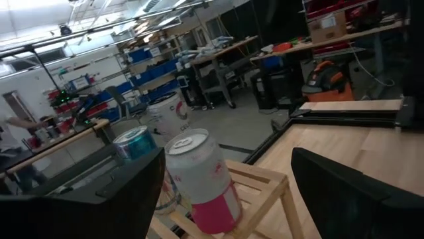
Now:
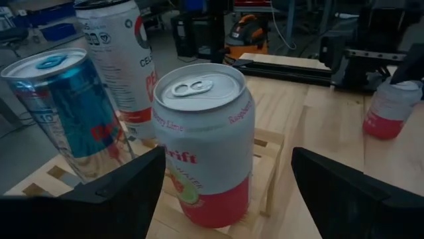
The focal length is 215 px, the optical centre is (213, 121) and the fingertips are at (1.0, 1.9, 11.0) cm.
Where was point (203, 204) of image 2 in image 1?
[196, 211]
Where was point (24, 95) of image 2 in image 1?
[119, 150]
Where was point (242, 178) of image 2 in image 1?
[219, 194]
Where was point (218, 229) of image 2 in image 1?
[215, 235]
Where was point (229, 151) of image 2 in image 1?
[200, 174]
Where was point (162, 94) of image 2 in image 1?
[170, 148]
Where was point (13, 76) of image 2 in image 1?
[117, 142]
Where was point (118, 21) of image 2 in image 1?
[167, 107]
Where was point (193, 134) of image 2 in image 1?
[180, 166]
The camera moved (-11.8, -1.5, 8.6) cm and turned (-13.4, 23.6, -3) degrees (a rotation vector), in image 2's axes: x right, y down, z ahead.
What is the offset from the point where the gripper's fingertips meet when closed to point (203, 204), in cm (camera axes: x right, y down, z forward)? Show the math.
Same point in image 1: (196, 211)
Lens distortion: small
Without the rotation = (196, 211) rotated by (13.4, -23.6, 3) degrees = (99, 160)
Shift in x = 99 − 203 = -104 px
Pixels from centre = 99 − 213 = -114 px
Depth = (focal length × move right − pixels from centre × move ahead) ÷ shift = (215 × (-11.8) − (-114) × 8.6) ÷ (-104) = (-2537 − (-980.4)) ÷ (-104) = -1556.6 ÷ (-104) = 15.0 cm
Right of the camera = (x − centre x) × depth ÷ focal length = (203 − 213) × 15.0 ÷ 215 = -0.7 cm
Down from the camera = (y − centre y) × depth ÷ focal length = (204 − 121) × 15.0 ÷ 215 = 5.8 cm
From the fingertips = (right, down, depth) − fingertips = (-0.7, 5.8, 15.0) − (1.0, 1.9, 11.0) = (-1.7, 3.9, 4.0) cm
Would the fingertips close on that exact spot? no
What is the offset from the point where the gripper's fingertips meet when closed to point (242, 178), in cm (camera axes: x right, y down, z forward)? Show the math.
Same point in image 1: (219, 194)
Lens distortion: small
Without the rotation = (219, 194) rotated by (13.4, -23.6, 3) degrees = (125, 142)
Shift in x = 125 − 242 = -117 px
Pixels from centre = 125 − 213 = -88 px
Depth = (focal length × move right − pixels from centre × move ahead) ÷ shift = (215 × (-11.8) − (-88) × 8.6) ÷ (-117) = (-2537 − (-756.8)) ÷ (-117) = -1780.2 ÷ (-117) = 15.2 cm
Right of the camera = (x − centre x) × depth ÷ focal length = (242 − 213) × 15.2 ÷ 215 = 2.1 cm
Down from the camera = (y − centre y) × depth ÷ focal length = (178 − 121) × 15.2 ÷ 215 = 4.0 cm
From the fingertips = (right, down, depth) − fingertips = (2.1, 4.0, 15.2) − (1.0, 1.9, 11.0) = (1.1, 2.1, 4.2) cm
Would the fingertips close on that exact spot? no
